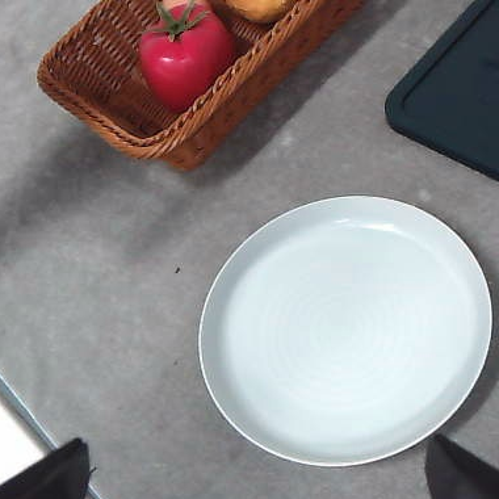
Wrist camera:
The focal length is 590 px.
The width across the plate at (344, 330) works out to 18.5 centimetres.
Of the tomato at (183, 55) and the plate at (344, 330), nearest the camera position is the plate.
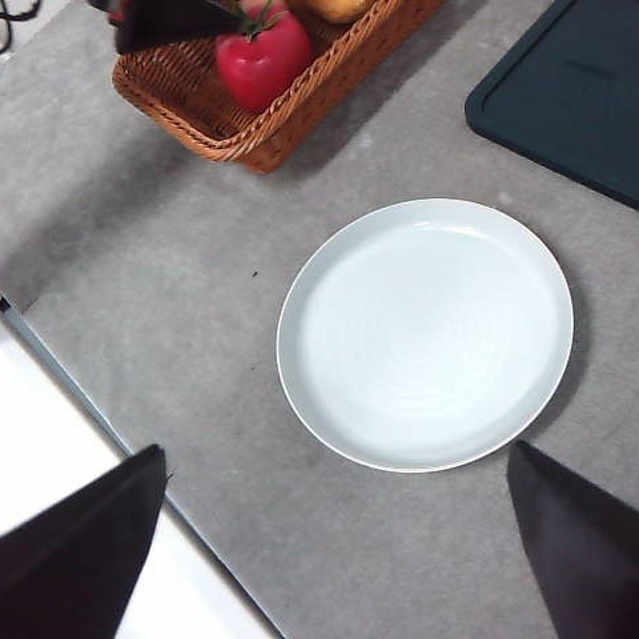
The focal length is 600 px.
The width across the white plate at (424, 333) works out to 18.5 centimetres.
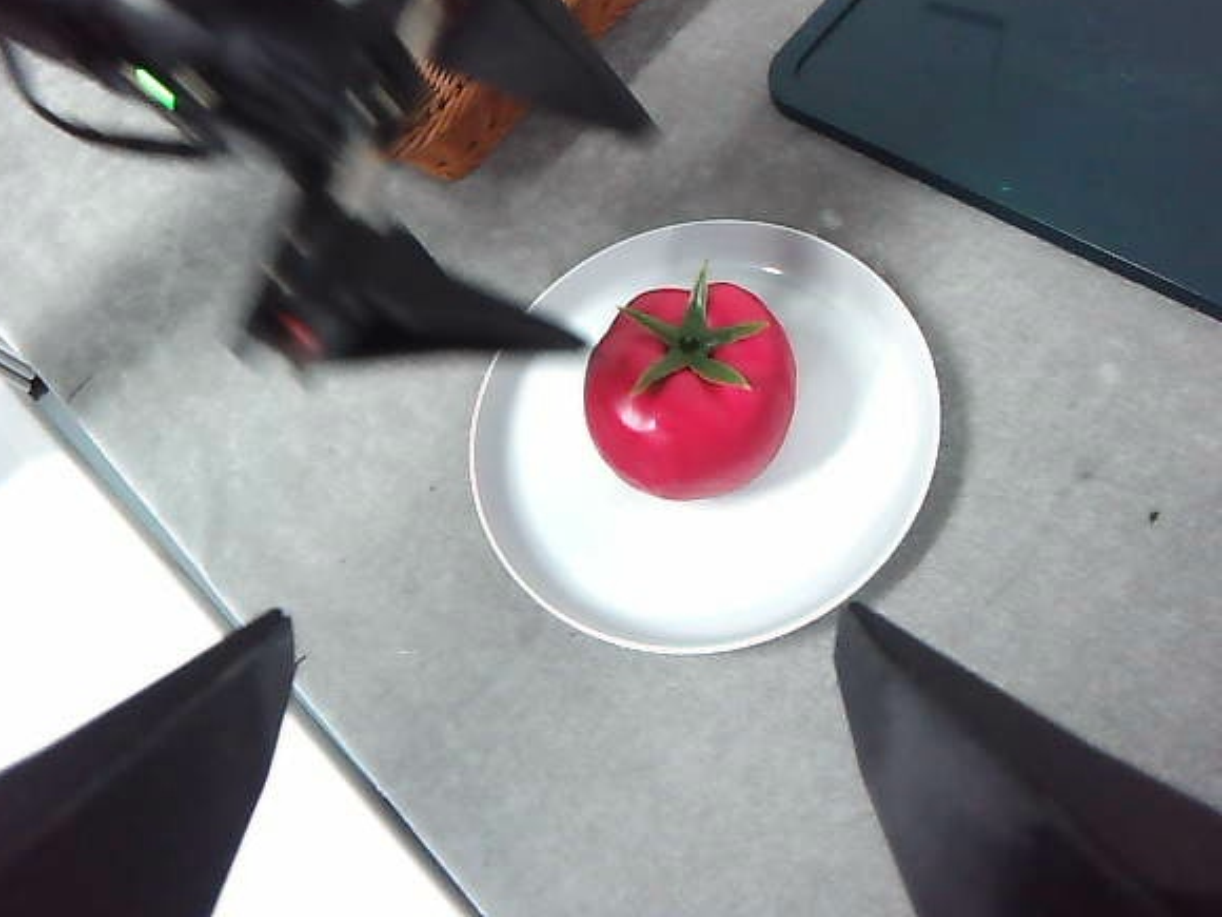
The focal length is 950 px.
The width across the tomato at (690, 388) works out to 7.5 centimetres.
